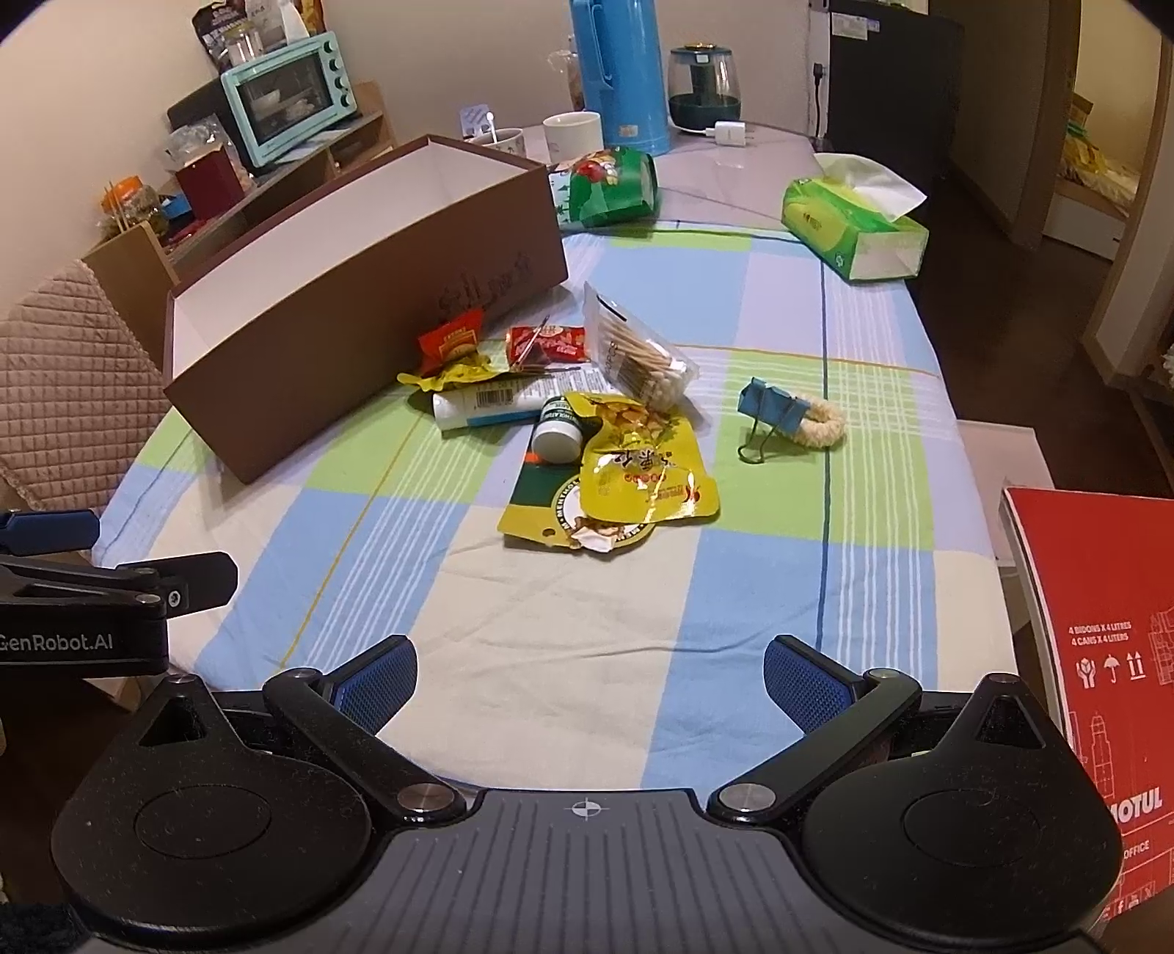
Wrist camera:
Query: Counting objects from the left edge of the photo, would the small bottle at (556, 442) be counted before the tissue pack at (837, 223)?
Result: yes
Query: A vertical partition drawn in the image halfway between the small bottle at (556, 442) and the tissue pack splits the picture in two. Which part holds the tissue pack: left or right?
Result: right
Query: If the robot must push one through a tight opening, which is the riskier choice, the small bottle at (556, 442) or the tissue pack?
Result: the tissue pack
Query: Would making a life-size cutout of the small bottle at (556, 442) as large as the tissue pack really is require scaling it up?
Result: yes
Query: If you cut the photo in half but wanted to keep the blue clip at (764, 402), which half would you throw away, right or left?
Result: left
